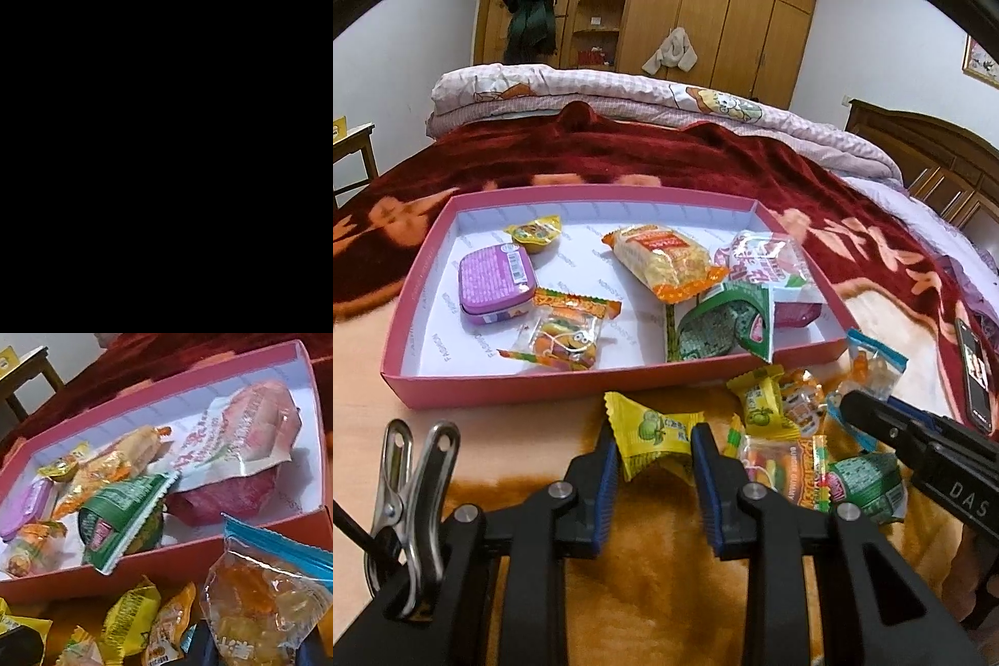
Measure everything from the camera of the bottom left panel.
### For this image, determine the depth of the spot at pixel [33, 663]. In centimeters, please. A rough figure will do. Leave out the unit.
16

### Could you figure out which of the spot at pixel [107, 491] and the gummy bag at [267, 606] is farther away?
spot at pixel [107, 491]

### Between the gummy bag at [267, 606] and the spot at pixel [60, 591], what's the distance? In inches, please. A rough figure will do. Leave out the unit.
5

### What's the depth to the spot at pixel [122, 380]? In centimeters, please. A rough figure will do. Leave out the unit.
46

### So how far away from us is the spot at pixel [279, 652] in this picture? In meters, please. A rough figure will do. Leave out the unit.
0.10

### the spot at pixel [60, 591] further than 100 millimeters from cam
yes

